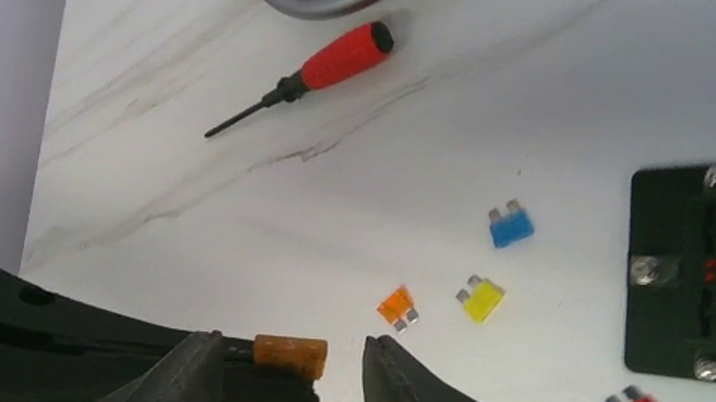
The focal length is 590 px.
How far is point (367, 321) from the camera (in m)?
0.338
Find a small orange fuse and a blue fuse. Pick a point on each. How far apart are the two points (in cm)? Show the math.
Small orange fuse: at (397, 309), depth ≈ 32.4 cm
Blue fuse: at (511, 227), depth ≈ 28.2 cm
Gap in the image plane ≈ 6.4 cm
Depth gap = 32.4 − 28.2 = 4.2 cm
Straight-line distance = √(gap in the image plane² + depth gap²) = √(6.4² + 4.2²) = 7.7 cm
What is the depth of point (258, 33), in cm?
40.7
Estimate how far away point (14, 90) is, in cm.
61.7
